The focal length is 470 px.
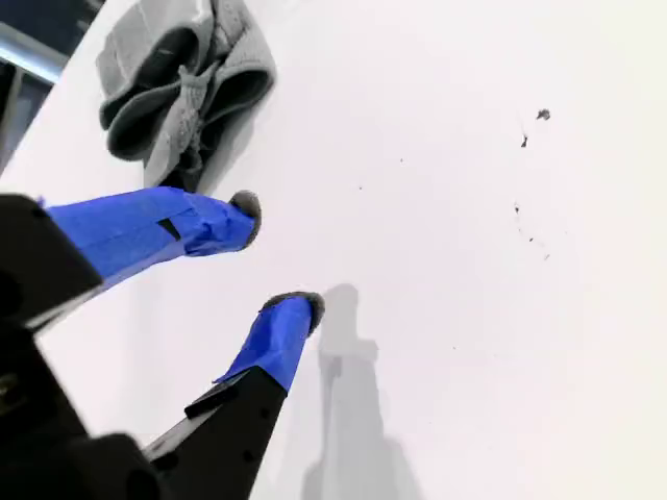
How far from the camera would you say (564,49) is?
12.7 centimetres

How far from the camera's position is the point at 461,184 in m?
0.136

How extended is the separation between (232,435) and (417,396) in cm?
5.7

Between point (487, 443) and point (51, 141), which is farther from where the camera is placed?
point (51, 141)

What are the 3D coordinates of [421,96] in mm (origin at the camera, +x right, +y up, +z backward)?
(28, 51, -157)

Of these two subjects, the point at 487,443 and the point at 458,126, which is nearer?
the point at 487,443

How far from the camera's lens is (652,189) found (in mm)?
102

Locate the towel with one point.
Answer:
(182,90)

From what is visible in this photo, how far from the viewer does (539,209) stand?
0.388 feet

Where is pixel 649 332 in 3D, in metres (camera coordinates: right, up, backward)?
(0.063, -0.017, -0.095)

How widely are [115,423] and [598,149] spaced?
0.762ft

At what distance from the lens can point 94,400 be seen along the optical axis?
251 millimetres

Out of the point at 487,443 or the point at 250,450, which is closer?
the point at 250,450

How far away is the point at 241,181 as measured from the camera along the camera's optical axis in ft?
0.712

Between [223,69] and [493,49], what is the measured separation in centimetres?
13.1

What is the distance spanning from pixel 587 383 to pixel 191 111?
0.624ft

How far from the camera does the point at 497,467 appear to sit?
0.352ft

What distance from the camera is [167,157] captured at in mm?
219
